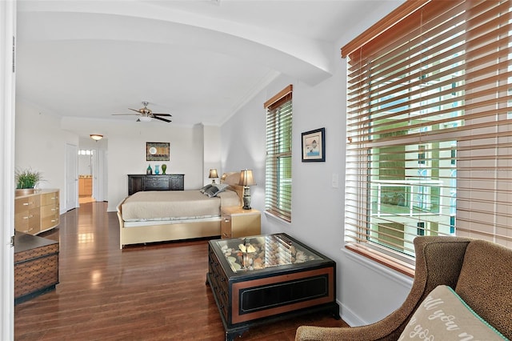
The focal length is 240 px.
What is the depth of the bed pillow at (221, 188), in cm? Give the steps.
Endpoints: (212, 186), (229, 186)
True span ~ 35.4 cm
Span in the image = 229 - 212 = 17 px
Depth = focal length * true span / span in the image = 240 * 35.4 / 17 = 499.8 cm
